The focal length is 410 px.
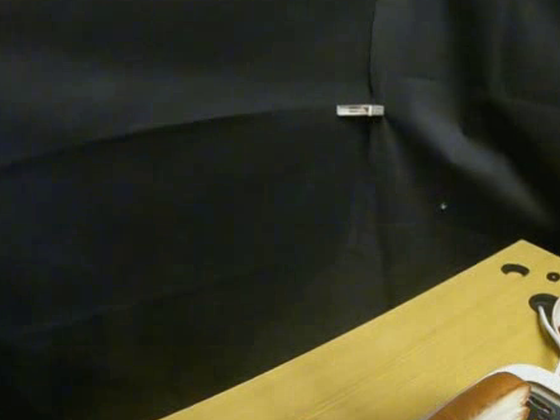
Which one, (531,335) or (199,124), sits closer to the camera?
(531,335)

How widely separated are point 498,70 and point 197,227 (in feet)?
2.069

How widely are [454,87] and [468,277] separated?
434mm

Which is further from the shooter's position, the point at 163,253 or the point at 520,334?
the point at 163,253

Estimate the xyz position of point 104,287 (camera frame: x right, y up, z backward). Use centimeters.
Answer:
(-32.8, -13.9, -69.5)

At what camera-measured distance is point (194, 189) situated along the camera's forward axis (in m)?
0.722

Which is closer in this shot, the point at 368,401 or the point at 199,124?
the point at 368,401

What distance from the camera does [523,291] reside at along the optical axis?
0.539 meters

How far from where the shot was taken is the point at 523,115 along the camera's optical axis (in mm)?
629

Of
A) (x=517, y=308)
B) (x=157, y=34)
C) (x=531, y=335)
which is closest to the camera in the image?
(x=531, y=335)

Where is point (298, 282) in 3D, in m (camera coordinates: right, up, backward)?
(0.037, -0.175, -0.870)

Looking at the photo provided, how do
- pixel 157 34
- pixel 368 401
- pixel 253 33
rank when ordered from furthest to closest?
pixel 253 33 > pixel 157 34 > pixel 368 401

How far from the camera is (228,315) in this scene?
81.8cm

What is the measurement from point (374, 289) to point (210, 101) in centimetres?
62.5

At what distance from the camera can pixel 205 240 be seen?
0.758 m

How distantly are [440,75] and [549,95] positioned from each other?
0.234m

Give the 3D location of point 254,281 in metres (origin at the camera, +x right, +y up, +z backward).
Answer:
(-0.054, -0.159, -0.824)

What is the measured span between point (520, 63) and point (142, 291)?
32.11 inches

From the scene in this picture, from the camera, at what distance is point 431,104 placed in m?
0.774

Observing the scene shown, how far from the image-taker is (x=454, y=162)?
0.775 metres

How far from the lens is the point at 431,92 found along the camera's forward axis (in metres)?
0.770

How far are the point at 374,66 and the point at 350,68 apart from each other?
2.10 inches

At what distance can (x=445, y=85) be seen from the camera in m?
0.749
